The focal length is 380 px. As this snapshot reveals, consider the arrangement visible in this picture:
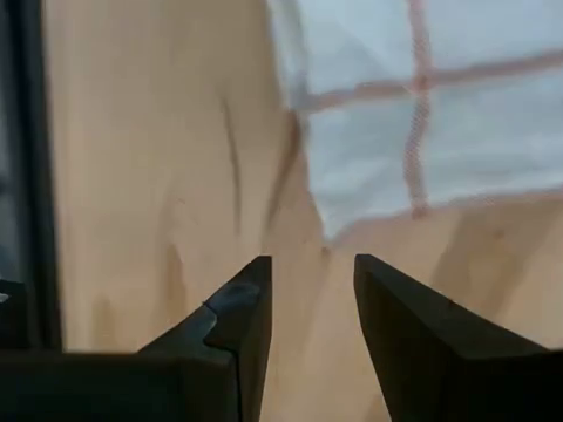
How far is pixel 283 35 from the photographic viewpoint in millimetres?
142

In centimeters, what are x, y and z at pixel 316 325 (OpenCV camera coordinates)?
(1.9, 6.3, 20.9)

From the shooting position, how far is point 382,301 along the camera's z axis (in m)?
0.08

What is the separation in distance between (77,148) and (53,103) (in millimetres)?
20

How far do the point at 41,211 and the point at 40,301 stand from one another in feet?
0.19

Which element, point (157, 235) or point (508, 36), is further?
point (157, 235)

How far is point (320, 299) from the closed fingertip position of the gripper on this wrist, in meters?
0.10

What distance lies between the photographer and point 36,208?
7.04 inches

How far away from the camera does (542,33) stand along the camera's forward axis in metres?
0.14

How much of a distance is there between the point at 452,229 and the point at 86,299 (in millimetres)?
192

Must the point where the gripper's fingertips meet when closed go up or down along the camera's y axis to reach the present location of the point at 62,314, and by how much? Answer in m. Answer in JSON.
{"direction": "down", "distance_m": 0.039}

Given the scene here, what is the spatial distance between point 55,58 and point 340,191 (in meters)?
0.13

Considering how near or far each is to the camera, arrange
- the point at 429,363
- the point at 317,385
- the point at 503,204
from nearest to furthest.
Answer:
the point at 429,363, the point at 503,204, the point at 317,385

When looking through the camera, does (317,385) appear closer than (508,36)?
No

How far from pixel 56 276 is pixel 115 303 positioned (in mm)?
33

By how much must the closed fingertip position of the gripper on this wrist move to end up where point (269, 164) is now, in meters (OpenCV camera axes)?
(-0.015, -0.039, 0.058)

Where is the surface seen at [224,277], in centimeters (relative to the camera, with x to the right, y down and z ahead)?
(-2.9, 3.4, 19.5)

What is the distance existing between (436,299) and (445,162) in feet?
0.34

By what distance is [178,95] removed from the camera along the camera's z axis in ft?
0.51

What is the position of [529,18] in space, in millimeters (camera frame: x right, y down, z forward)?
(89, -69, 136)

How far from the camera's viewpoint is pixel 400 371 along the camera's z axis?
0.08 m

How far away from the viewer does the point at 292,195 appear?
0.17 m

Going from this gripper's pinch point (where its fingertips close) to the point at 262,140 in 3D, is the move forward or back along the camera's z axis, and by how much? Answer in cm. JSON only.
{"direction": "forward", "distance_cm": 5.4}

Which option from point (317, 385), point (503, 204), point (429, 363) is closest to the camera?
point (429, 363)

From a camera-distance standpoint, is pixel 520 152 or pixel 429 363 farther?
pixel 520 152

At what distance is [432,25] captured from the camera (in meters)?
0.14

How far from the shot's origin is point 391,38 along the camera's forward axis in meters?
0.14
